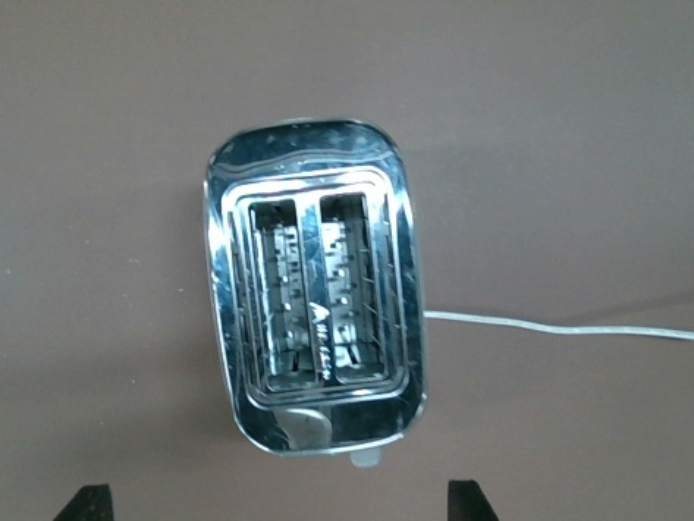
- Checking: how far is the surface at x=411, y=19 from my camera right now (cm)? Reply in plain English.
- 59.4 centimetres from the camera.
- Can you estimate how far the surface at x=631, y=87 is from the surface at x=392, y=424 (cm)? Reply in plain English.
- Just about 44.2 centimetres.
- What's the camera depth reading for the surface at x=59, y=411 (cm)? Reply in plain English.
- Close to 57.8 centimetres.
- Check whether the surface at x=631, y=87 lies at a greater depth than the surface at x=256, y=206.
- yes
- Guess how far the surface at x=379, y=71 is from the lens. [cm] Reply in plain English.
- The surface at x=379, y=71 sits about 59.2 centimetres away.
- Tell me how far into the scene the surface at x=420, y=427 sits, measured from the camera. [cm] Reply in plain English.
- The surface at x=420, y=427 sits about 60.3 centimetres away.
